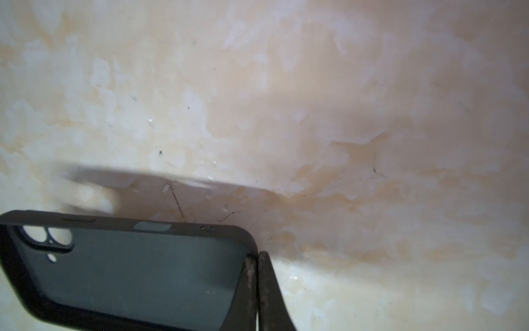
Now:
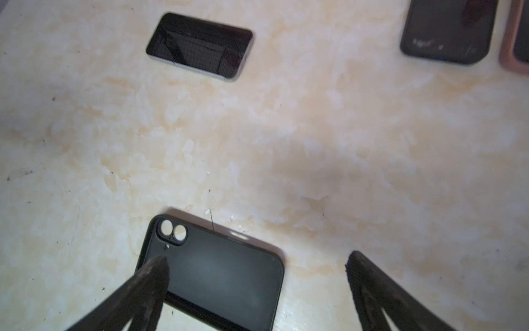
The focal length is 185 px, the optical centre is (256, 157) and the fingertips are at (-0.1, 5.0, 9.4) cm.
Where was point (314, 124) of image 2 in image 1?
out of view
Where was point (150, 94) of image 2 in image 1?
out of view
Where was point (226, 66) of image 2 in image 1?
out of view
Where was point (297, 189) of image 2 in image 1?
[324, 128]
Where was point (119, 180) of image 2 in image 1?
[8, 155]
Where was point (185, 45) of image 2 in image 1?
out of view
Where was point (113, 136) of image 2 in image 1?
out of view
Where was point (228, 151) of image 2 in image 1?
[177, 71]
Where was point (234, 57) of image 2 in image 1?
out of view
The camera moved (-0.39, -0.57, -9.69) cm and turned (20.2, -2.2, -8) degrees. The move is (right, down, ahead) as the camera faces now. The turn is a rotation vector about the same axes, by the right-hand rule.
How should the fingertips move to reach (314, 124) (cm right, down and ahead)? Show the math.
In image 1: out of view, so can't triangulate
Depth by eye ≈ 20.3 cm
Right of the camera ≈ 6.3 cm
Down from the camera ≈ -3.3 cm
Offset = (right, down, depth) - fingertips = (6.3, -3.3, 20.3) - (-0.1, 5.0, 9.4) = (6.4, -8.3, 10.9) cm
Between the fingers? no
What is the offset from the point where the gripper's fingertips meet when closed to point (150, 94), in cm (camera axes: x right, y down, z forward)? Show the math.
In image 1: out of view, so can't triangulate
Depth by eye ≈ 25.7 cm
Right of the camera ≈ -14.8 cm
Down from the camera ≈ -8.1 cm
Offset = (right, down, depth) - fingertips = (-14.8, -8.1, 25.7) - (-0.1, 5.0, 9.4) = (-14.7, -13.1, 16.3) cm
Between the fingers? no
